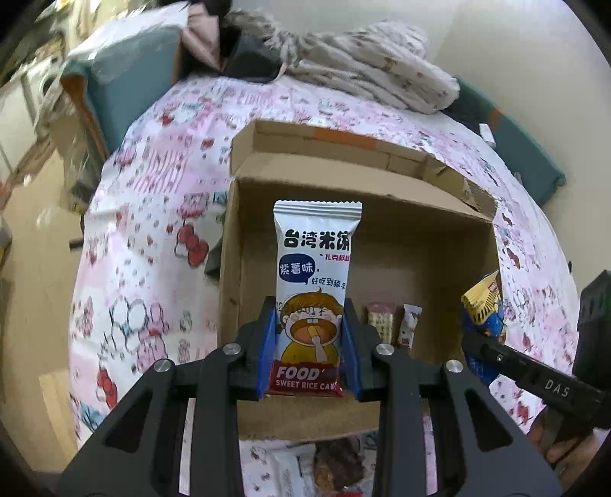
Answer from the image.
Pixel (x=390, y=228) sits 0.240 m from the camera.
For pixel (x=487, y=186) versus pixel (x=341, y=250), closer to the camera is pixel (x=341, y=250).
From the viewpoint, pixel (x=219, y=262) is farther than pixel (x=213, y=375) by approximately 0.180 m.
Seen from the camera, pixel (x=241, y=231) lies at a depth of 0.220 m.
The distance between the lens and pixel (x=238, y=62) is 0.559 m.
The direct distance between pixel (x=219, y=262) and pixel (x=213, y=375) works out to 0.193 m.
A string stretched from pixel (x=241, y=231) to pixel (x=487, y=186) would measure 0.725 m.
